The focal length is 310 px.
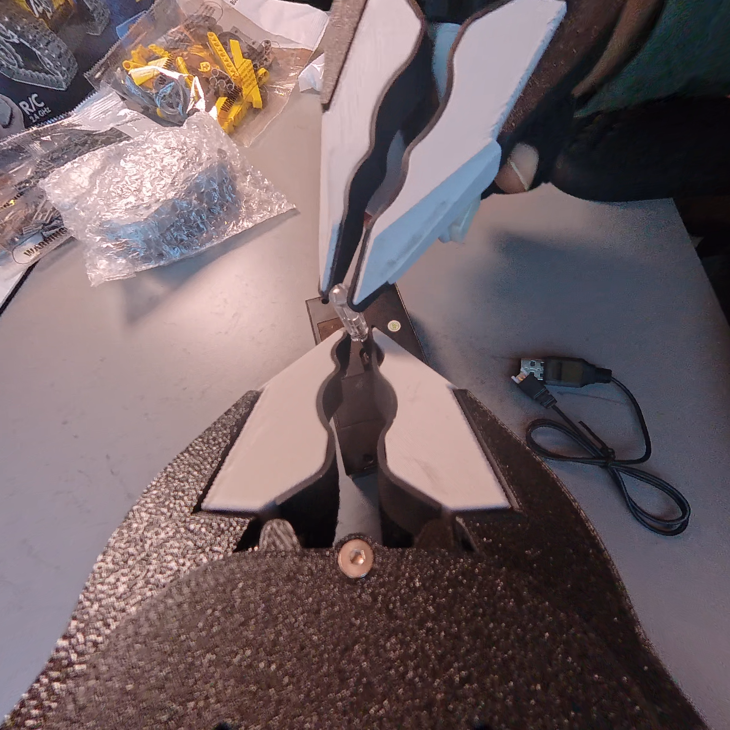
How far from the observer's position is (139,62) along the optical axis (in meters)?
0.30

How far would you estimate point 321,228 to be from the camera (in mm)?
113

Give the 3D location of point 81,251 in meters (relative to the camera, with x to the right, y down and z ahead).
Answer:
(-0.229, -0.092, 0.247)

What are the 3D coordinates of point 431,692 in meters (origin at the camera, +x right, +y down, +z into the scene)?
(0.008, 0.042, 0.039)

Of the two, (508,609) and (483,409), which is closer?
(508,609)

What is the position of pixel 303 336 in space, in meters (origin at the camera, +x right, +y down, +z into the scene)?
(-0.041, -0.019, 0.203)

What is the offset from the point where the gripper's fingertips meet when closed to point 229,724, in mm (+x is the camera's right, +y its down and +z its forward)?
(-16, 58, -116)

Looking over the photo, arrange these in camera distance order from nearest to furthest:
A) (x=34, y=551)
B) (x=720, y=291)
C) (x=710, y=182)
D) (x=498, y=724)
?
1. (x=498, y=724)
2. (x=34, y=551)
3. (x=720, y=291)
4. (x=710, y=182)

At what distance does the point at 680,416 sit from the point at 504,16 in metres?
0.20

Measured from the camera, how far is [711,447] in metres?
0.16

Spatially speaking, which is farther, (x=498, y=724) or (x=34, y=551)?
(x=34, y=551)

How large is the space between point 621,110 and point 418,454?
35.6 centimetres

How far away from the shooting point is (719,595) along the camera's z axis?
5.25 inches

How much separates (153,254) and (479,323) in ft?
0.76

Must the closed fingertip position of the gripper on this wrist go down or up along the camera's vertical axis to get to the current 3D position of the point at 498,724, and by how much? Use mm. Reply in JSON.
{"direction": "down", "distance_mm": 58}

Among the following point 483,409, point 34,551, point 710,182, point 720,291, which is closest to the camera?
point 483,409

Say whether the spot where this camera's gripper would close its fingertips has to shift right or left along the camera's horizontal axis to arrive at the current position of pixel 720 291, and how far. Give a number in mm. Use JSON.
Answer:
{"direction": "right", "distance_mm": 236}

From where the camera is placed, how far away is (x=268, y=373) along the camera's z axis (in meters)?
0.19

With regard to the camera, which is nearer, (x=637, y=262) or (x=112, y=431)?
(x=112, y=431)

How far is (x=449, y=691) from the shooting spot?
1.54 inches

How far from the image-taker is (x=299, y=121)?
0.31 meters

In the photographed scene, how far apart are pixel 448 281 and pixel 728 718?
0.761 ft

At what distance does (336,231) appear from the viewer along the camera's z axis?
0.11 metres

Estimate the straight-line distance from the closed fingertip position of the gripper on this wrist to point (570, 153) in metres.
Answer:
0.24

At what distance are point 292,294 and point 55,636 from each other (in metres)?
0.21

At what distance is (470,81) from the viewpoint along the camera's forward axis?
0.302 feet

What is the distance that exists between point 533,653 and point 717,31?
0.29 m
